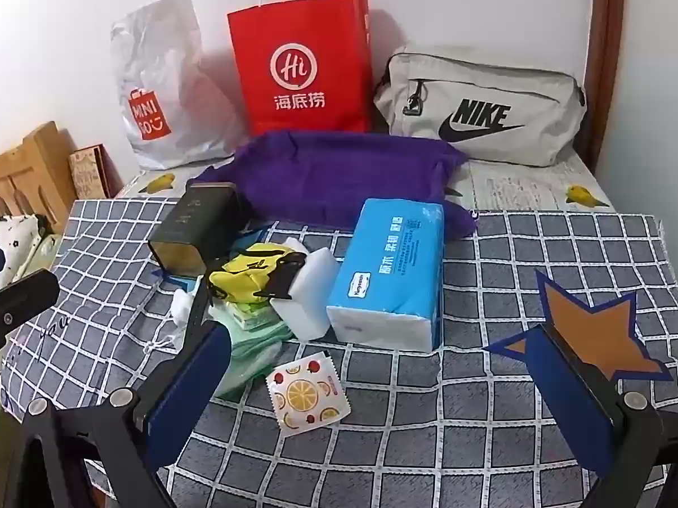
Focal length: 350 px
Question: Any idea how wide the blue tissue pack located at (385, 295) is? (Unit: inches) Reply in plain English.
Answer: The physical width of the blue tissue pack located at (385, 295) comes out to 3.5in.

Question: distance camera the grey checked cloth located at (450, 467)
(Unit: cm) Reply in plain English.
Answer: The camera is separated from the grey checked cloth located at (450, 467) by 20.5cm.

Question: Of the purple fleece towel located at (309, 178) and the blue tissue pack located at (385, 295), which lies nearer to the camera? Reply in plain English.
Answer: When the purple fleece towel located at (309, 178) and the blue tissue pack located at (385, 295) are compared by distance to the camera, the closer is the blue tissue pack.

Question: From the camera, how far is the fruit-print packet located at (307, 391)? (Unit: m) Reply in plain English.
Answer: The fruit-print packet located at (307, 391) lies at roughly 0.266m from the camera.

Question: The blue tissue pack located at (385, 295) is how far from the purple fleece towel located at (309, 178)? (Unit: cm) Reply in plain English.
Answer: The estimated distance from the blue tissue pack located at (385, 295) to the purple fleece towel located at (309, 178) is 30.2cm.

